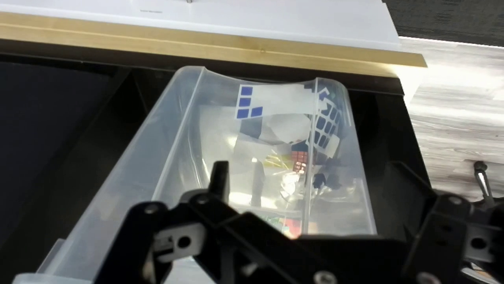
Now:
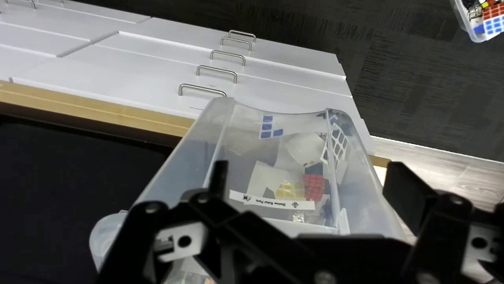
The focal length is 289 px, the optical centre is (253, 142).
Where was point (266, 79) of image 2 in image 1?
out of view
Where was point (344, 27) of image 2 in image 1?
out of view
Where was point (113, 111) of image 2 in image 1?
[37, 25]
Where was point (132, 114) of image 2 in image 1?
[61, 26]
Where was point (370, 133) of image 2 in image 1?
[399, 34]
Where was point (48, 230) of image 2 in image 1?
out of view
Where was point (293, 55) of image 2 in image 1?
out of view
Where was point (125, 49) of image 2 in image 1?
out of view
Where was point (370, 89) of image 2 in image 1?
out of view
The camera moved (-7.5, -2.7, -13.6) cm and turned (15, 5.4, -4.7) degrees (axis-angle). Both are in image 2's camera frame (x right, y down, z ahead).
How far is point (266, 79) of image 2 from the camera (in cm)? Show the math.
Same point in image 1: out of view, so can't triangulate
Depth ≈ 84.3 cm
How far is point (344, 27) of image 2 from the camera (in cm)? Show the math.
Same point in image 1: out of view, so can't triangulate
Depth ≈ 126.5 cm
